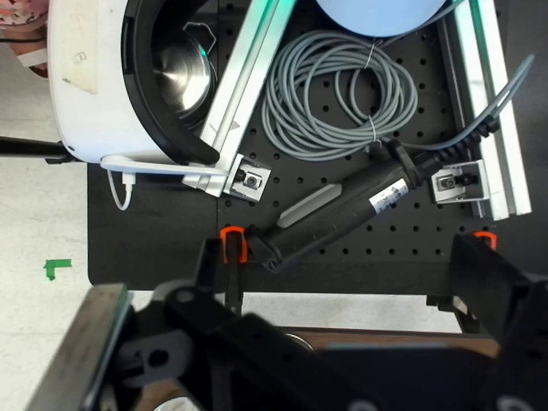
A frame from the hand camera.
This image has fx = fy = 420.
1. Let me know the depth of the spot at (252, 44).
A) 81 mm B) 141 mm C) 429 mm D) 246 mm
C
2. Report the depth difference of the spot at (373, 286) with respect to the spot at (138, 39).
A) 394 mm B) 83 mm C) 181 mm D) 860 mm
C
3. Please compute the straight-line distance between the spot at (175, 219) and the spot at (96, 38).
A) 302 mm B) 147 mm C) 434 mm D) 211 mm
D
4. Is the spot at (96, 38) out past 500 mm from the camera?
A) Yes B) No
B
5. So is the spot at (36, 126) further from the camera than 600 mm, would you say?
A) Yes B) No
A
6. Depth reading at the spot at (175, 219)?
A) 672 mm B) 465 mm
B
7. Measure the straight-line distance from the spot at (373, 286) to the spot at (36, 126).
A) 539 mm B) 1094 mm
B
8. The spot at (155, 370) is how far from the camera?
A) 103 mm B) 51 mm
A
